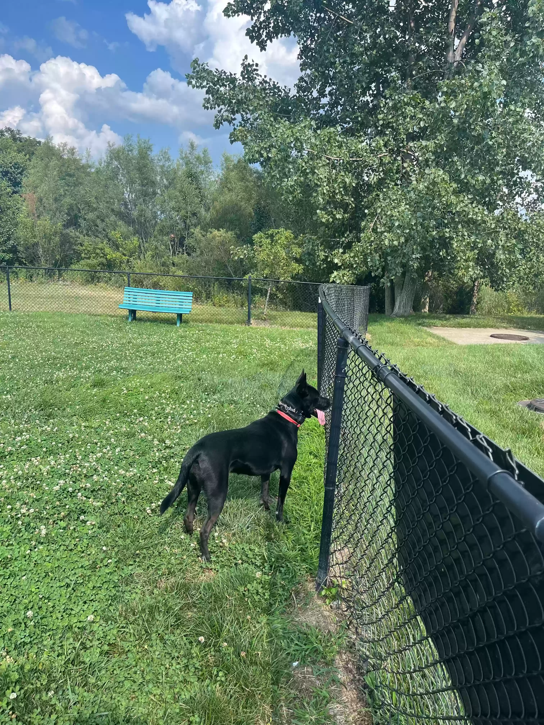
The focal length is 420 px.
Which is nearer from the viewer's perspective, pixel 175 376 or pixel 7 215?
pixel 175 376

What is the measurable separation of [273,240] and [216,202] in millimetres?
14275

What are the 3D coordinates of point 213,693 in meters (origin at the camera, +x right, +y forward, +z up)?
(-0.26, 1.85, -1.45)

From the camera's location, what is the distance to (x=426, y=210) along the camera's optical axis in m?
11.8

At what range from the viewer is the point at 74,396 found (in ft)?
17.9

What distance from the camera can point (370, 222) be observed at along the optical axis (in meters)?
13.1

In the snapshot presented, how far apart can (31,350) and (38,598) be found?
6.70 metres

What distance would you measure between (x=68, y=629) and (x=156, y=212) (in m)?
38.5

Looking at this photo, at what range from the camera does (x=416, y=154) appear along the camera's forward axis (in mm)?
13141

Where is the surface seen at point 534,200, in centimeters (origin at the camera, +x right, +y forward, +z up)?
(1109, 1788, 685)

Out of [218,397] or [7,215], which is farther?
[7,215]

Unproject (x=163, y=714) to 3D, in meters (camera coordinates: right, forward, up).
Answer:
(-0.46, 1.78, -1.48)

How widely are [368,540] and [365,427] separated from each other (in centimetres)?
187

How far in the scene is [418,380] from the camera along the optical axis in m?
6.72

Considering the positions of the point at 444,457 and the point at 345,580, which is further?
the point at 345,580

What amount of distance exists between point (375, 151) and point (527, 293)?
39.5ft

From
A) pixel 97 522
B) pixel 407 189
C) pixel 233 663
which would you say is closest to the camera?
pixel 233 663

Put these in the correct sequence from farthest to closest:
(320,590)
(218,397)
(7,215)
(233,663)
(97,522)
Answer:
(7,215), (218,397), (97,522), (320,590), (233,663)

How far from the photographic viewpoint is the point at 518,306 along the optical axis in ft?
70.5

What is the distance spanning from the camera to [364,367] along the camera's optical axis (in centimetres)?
451

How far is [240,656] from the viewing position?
2047 mm

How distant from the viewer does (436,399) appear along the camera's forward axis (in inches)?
54.9

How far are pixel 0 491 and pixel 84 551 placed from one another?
1.08 meters
